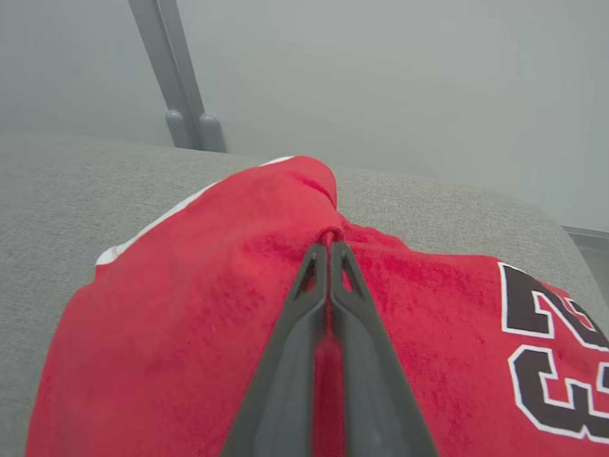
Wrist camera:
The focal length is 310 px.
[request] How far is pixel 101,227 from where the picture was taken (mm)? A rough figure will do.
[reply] 260mm
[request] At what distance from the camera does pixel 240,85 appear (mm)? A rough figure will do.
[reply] 549mm
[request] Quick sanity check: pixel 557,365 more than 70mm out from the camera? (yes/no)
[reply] yes
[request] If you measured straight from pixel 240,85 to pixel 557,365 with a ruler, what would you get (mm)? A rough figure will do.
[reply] 564mm
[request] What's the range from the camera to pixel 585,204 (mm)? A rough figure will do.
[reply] 593mm
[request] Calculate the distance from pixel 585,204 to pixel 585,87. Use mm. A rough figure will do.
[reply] 270mm
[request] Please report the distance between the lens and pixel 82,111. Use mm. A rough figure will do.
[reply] 665mm
